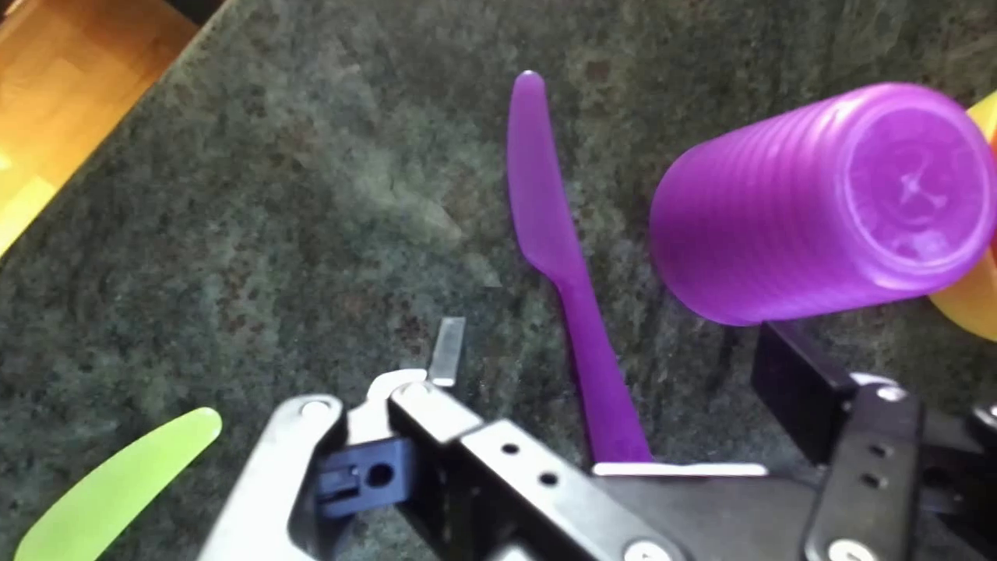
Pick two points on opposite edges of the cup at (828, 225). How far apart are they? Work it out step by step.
Real size ≈ 5.9 cm
Opposite edges: (804, 106), (846, 310)
Size in pixels = √((846 - 804)² + (310 - 106)²) = 208 px
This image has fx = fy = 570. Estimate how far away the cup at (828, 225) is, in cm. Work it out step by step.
Distance from the camera = focal length · real size / size in pixels = 570 · 5.9 / 208 = 16.2 cm
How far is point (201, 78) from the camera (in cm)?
20.3
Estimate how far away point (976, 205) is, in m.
0.149
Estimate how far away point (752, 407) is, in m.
0.227
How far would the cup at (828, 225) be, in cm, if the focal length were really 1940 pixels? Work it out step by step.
Distance from the camera = focal length · real size / size in pixels = 1940 · 5.9 / 208 = 55.0 cm
